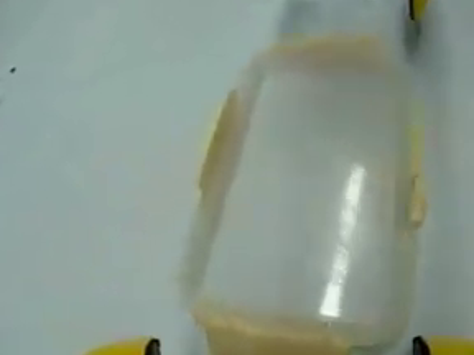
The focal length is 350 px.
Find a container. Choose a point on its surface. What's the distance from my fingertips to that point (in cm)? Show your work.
Where the fingertips would meet: pixel (281, 312), depth ~ 12.4 cm
Container: pixel (300, 267), depth ~ 16.4 cm
Ahead = object depth - fingertip depth = 16.4 - 12.4 = 4.0 cm
Right of the fingertips ~ 0.8 cm
Down from the fingertips ~ -0.8 cm
Distance = sqrt(ahead**2 + right**2 + down**2) = sqrt(4.0**2 + 0.8**2 + (-0.8)**2) = 4.2 cm
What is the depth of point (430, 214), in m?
0.169
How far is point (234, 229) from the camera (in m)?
0.179
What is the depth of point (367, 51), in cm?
23.1
